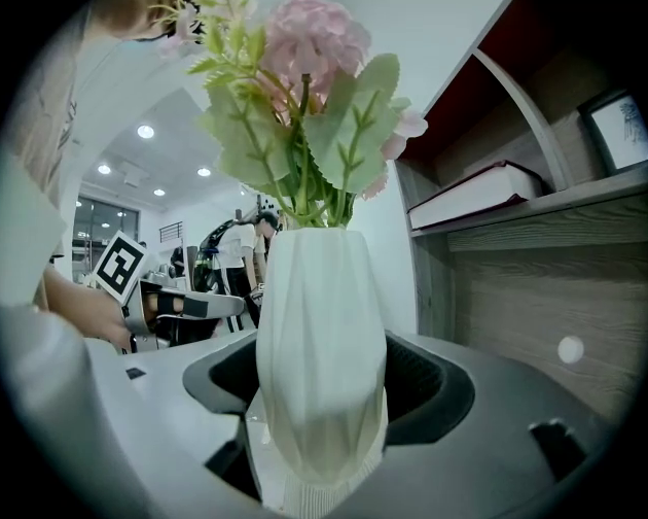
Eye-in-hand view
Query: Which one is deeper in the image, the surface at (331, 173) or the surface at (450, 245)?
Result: That would be the surface at (450, 245).
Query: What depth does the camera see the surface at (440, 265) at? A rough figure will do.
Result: Estimated at 35 centimetres.
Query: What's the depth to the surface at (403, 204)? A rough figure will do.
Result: Roughly 35 centimetres from the viewpoint.
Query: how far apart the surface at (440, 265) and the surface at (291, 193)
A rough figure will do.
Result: About 41 centimetres, straight-line.
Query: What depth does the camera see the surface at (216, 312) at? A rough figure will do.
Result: Looks like 16 centimetres.
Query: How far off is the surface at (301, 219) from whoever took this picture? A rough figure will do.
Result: Depth: 10 centimetres.
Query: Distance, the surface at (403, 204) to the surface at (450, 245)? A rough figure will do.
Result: 17 centimetres or so.
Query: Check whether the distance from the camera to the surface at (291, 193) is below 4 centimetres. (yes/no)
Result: no
